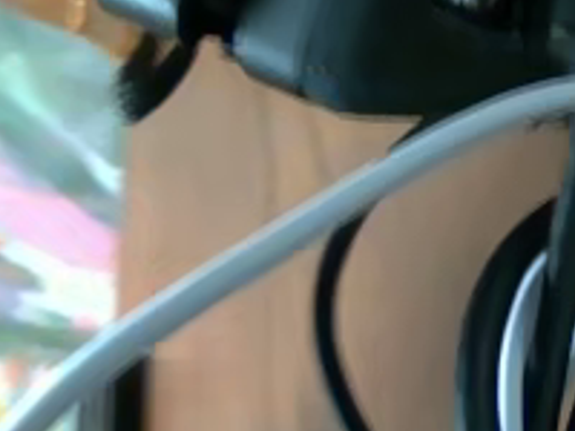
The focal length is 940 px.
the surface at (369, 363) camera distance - 0.34 meters
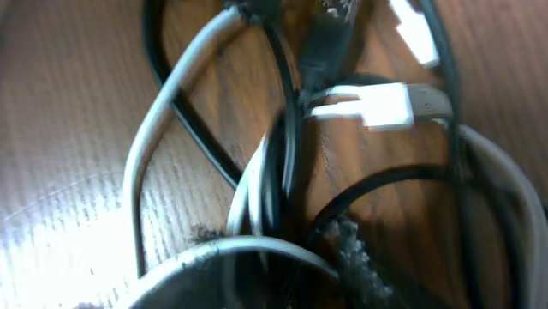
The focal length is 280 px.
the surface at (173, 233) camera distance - 0.10 meters
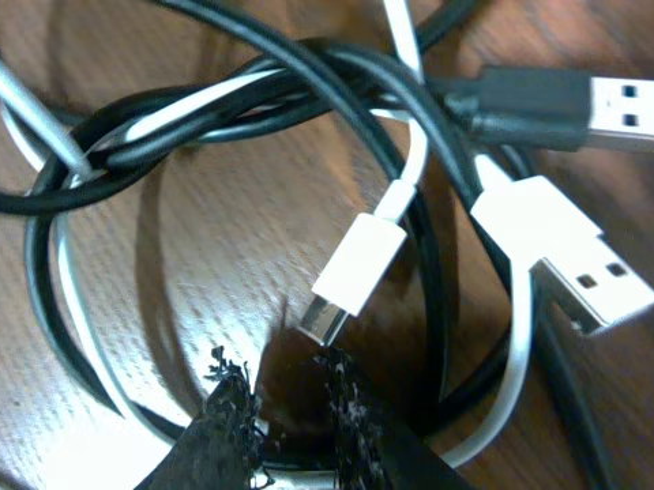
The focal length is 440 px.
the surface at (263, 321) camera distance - 0.10 meters
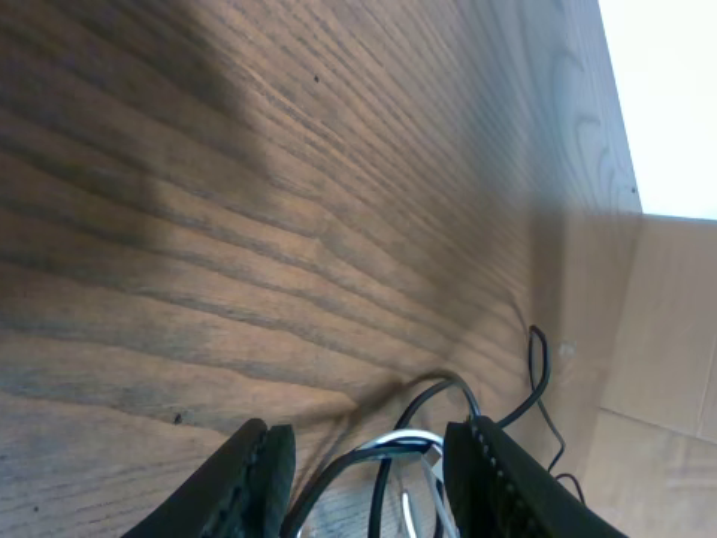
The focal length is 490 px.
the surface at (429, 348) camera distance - 0.26 meters
